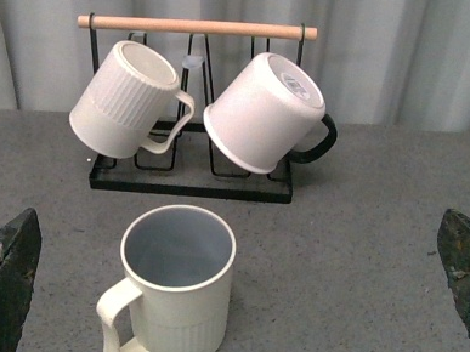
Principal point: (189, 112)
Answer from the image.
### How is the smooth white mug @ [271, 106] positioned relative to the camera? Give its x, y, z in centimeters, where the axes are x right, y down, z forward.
[7.3, -0.6, 43.6]

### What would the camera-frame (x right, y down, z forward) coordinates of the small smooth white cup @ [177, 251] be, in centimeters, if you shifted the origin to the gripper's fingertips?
[-1.8, 9.3, 30.1]

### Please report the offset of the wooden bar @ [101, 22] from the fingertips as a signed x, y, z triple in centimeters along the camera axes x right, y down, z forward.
[-10.2, -11.8, 41.3]

